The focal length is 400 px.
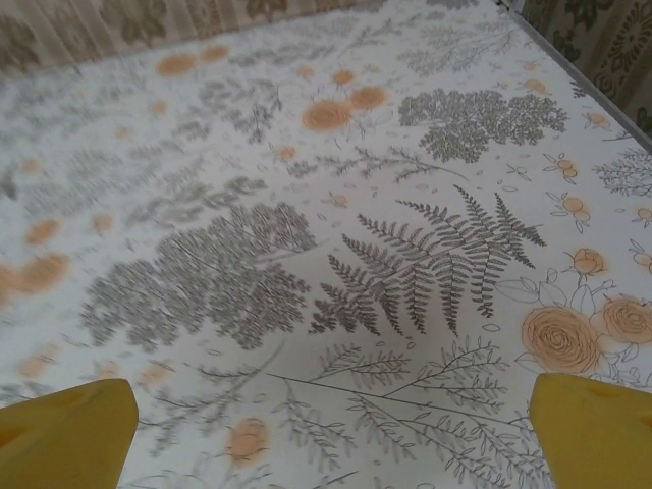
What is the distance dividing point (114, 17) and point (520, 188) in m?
0.445

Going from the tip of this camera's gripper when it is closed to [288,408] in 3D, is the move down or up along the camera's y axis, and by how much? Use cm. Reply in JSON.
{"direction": "down", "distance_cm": 5.0}

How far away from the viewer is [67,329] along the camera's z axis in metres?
0.244

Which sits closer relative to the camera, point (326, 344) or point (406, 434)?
point (406, 434)

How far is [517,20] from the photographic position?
39.6 cm

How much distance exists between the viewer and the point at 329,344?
22.5cm

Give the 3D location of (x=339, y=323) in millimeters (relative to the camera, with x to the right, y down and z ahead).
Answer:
(6, 46, 231)

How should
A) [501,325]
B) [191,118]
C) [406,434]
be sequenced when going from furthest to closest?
[191,118], [501,325], [406,434]

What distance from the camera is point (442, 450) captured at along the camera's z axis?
0.624 feet

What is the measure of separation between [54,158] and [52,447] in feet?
1.131

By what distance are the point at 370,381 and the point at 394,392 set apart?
14 millimetres

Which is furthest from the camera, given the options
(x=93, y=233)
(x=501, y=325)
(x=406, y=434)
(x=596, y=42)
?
(x=596, y=42)

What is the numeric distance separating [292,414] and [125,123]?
0.296m

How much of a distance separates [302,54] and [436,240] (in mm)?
249

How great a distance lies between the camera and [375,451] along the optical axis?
0.632ft

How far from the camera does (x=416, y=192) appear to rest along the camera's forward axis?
28.1 centimetres

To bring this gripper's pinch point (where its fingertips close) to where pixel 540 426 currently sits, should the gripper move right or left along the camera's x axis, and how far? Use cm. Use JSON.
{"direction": "right", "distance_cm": 4.8}

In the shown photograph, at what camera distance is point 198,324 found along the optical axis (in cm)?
23.9

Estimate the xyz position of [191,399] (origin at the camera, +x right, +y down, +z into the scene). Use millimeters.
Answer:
(-75, 84, 214)

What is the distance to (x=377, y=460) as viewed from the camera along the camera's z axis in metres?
0.190

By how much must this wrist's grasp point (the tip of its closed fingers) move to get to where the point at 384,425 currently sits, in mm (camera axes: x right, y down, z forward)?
(27, 55, 106)

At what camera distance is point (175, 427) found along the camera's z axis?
207 mm

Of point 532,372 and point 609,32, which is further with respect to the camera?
point 609,32

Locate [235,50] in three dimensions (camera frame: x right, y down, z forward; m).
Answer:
(-0.096, -0.199, 0.407)

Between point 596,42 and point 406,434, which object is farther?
point 596,42

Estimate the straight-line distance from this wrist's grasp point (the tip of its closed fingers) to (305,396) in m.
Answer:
0.126

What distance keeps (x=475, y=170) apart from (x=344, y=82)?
0.491 ft
